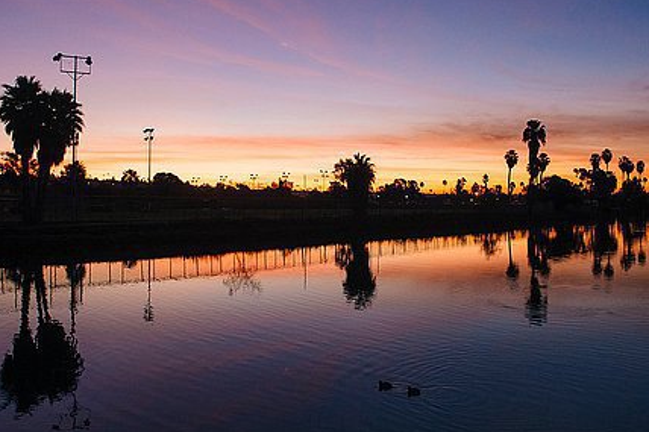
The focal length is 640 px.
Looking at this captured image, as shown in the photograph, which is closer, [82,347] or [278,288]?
[82,347]

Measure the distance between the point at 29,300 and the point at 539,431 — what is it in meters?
23.0

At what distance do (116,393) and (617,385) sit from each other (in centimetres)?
1235

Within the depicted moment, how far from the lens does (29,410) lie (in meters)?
14.7

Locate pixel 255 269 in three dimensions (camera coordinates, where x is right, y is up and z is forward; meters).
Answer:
(-4.48, -3.45, 42.29)

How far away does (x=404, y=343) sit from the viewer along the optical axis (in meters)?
20.7

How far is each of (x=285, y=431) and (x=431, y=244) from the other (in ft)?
185

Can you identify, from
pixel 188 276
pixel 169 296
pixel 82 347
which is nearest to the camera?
pixel 82 347

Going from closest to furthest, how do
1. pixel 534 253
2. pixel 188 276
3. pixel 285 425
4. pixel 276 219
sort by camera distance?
pixel 285 425 → pixel 188 276 → pixel 534 253 → pixel 276 219

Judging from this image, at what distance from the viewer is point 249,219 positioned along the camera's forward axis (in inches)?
2858

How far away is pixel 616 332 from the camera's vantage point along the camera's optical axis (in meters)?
22.2

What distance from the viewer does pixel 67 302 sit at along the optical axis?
28241 millimetres

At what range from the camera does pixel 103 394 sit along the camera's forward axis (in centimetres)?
1571

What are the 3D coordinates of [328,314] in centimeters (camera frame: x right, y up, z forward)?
(17, -398, 2616)

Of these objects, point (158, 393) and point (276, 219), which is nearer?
point (158, 393)

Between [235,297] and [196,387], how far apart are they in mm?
14128

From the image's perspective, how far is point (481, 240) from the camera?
252 ft

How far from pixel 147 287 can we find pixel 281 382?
60.3 ft

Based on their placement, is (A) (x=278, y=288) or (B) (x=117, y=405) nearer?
(B) (x=117, y=405)

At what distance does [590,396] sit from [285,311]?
14330 mm

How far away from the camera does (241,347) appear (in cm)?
2038

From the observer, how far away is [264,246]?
196ft

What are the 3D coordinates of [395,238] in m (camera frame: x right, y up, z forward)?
(8.50, -2.74, 77.05)
